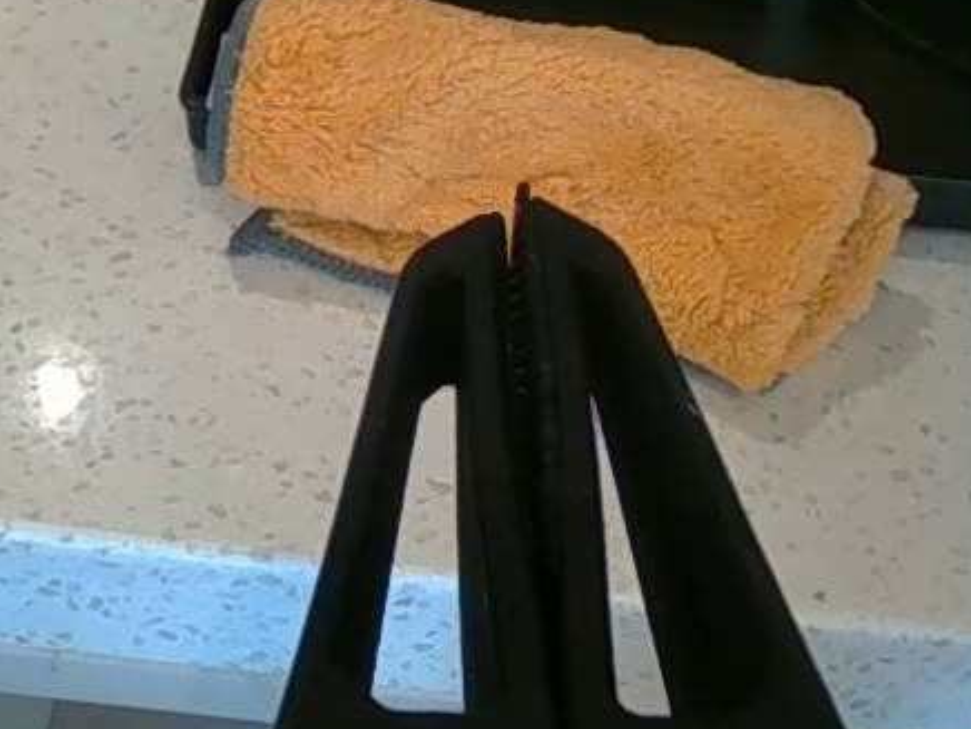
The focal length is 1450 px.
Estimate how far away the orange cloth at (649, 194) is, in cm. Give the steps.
Actual size ~ 15.2 cm
Endpoints: (238, 62), (880, 269)
Apparent size = sqrt((880 - 238)**2 + (269 - 62)**2) = 675 px
Distance from the camera = focal length * actual size / apparent size = 1450 * 15.2 / 675 = 32.7 cm
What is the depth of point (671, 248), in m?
0.314
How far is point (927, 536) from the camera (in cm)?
30.2
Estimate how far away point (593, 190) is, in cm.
31.8
